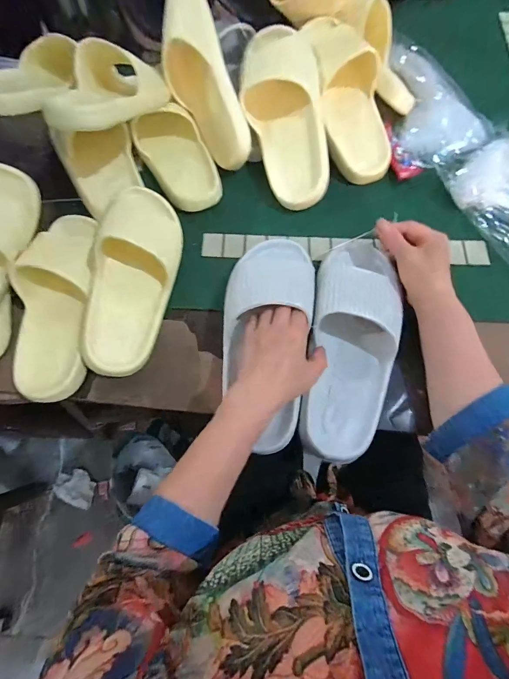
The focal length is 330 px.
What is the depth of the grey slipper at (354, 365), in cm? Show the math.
Opposite edges: (367, 239), (339, 464)
Physical span across the line of sight ≈ 27.1 cm
Apparent span = √((367 − 339)² + (464 − 239)²) = 227 px
Distance from the camera = focal length × physical span / apparent span = 330 × 27.1 / 227 = 39.4 cm
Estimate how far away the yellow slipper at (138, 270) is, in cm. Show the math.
Opposite edges: (150, 189), (112, 377)
Physical span across the line of sight ≈ 23.3 cm
Apparent span = √((150 − 112)² + (377 − 189)²) = 192 px
Distance from the camera = focal length × physical span / apparent span = 330 × 23.3 / 192 = 40.0 cm
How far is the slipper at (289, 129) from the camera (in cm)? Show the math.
Opposite edges: (273, 26), (295, 211)
Physical span across the line of sight ≈ 26.4 cm
Apparent span = √((295 − 273)² + (211 − 26)²) = 186 px
Distance from the camera = focal length × physical span / apparent span = 330 × 26.4 / 186 = 46.8 cm
